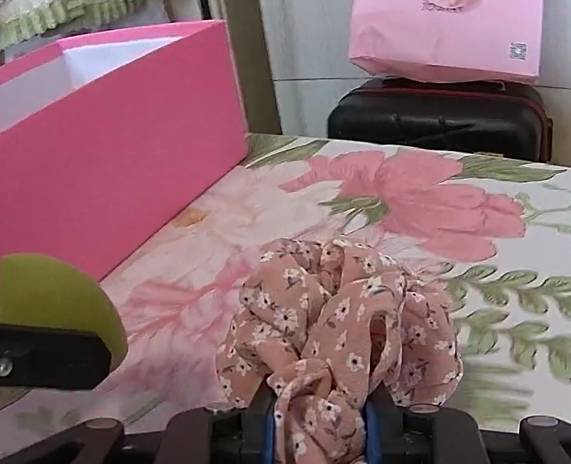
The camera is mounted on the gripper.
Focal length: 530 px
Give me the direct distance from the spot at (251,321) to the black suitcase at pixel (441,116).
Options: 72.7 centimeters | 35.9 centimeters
72.7 centimeters
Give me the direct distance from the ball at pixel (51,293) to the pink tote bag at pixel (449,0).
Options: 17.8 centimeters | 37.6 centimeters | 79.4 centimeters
79.4 centimeters
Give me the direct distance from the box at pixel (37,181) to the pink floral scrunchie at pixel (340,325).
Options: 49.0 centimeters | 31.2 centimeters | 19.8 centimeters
19.8 centimeters
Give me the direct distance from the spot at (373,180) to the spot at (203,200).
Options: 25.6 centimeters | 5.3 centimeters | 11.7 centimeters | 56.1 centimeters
11.7 centimeters
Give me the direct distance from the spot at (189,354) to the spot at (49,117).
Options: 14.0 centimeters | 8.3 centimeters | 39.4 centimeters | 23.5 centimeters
14.0 centimeters
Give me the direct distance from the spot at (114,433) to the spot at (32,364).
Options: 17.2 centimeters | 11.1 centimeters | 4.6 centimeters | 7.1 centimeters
7.1 centimeters
